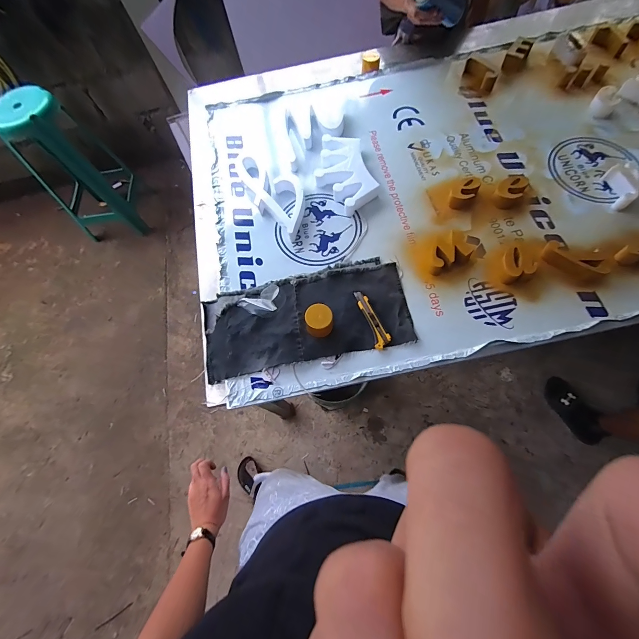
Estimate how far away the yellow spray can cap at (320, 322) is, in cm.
71.3
